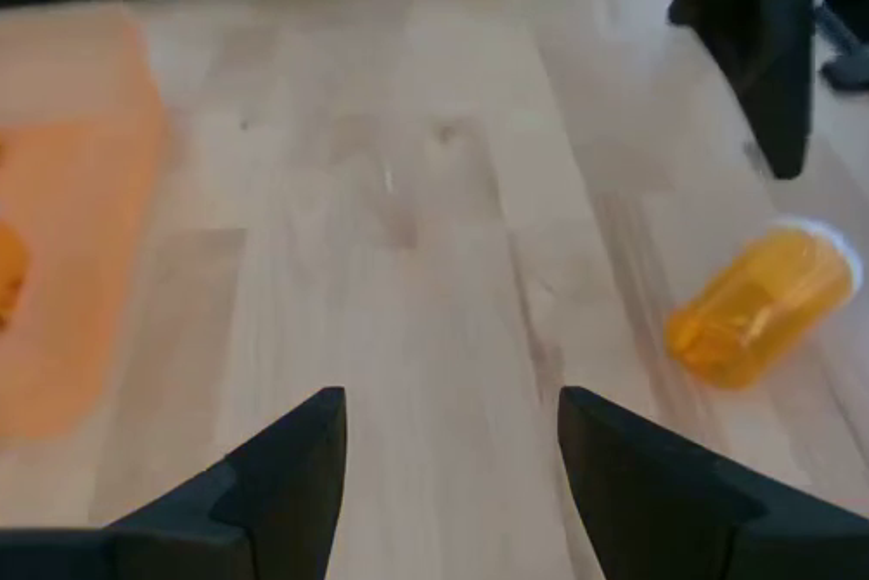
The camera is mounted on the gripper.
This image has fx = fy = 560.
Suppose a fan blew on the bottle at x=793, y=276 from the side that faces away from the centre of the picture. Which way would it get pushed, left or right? left
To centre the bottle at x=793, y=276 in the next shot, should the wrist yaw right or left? right
